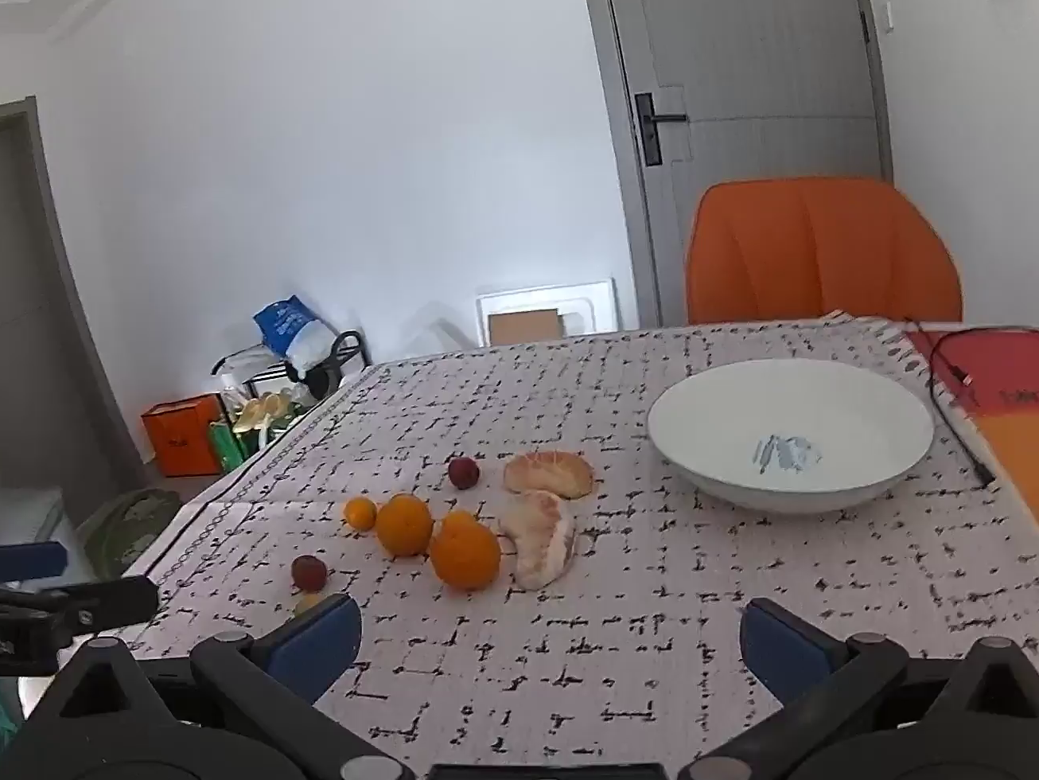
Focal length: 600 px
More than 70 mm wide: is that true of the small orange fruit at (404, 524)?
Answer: Nope.
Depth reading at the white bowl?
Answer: 425 mm.
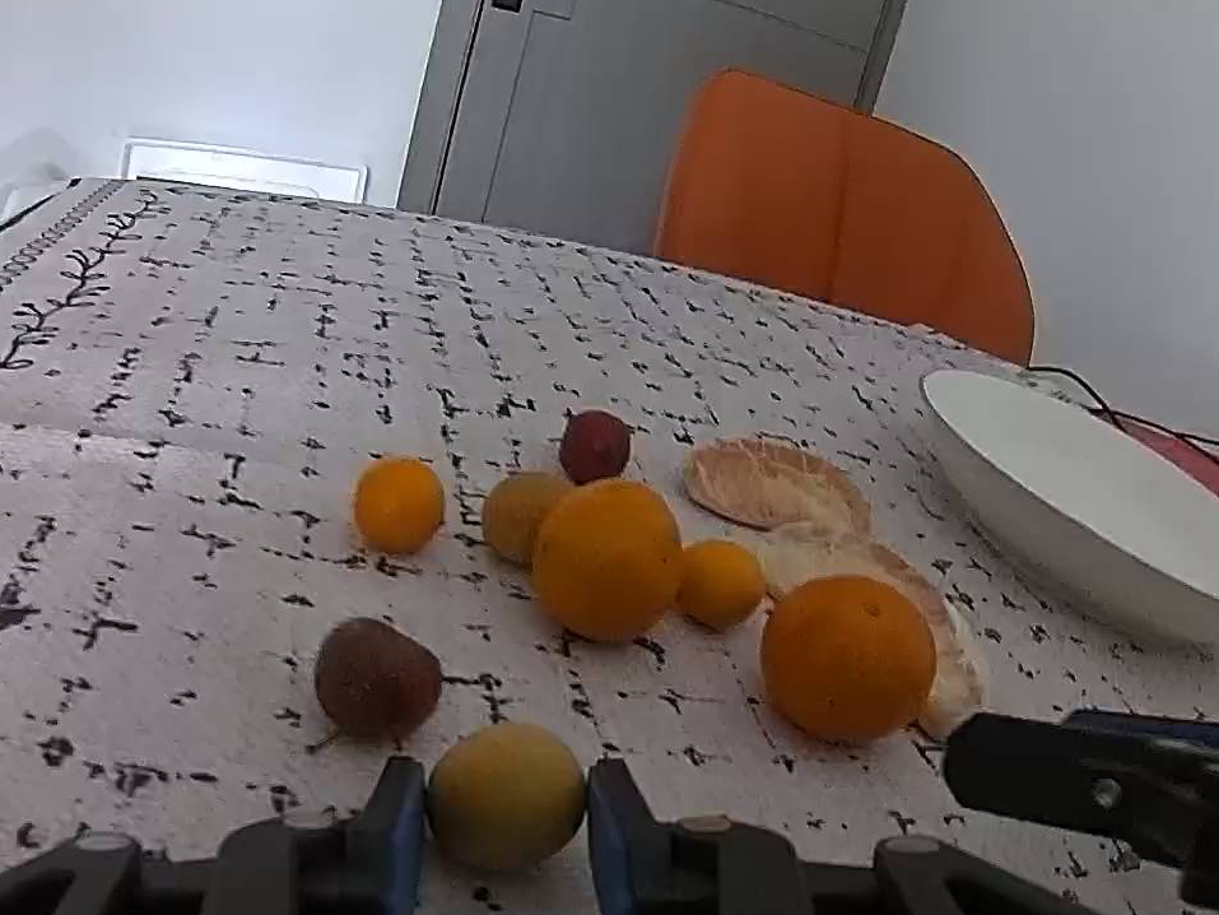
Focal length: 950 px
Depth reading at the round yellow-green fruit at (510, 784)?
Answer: 147 mm.
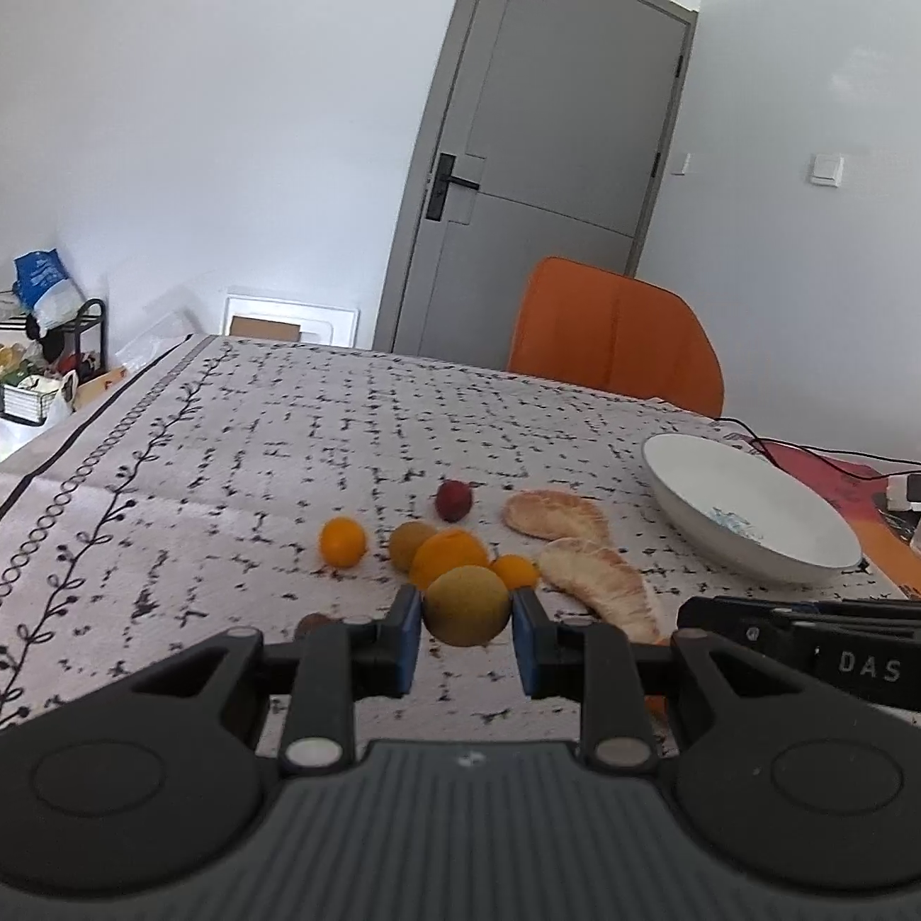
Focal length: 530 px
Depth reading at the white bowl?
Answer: 433 mm.
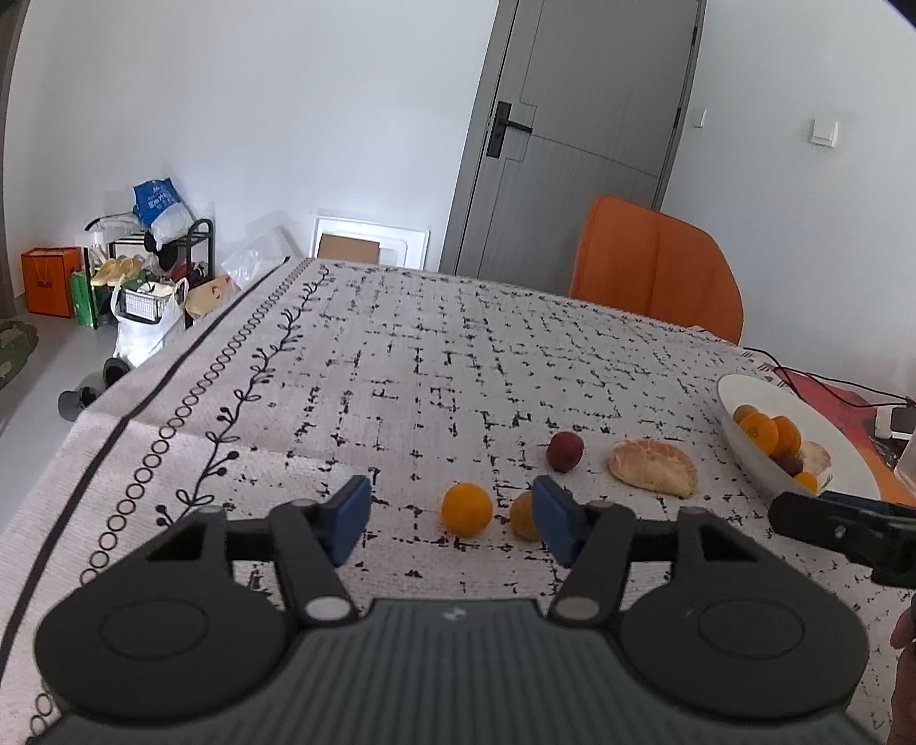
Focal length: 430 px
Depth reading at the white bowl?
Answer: 359 mm.
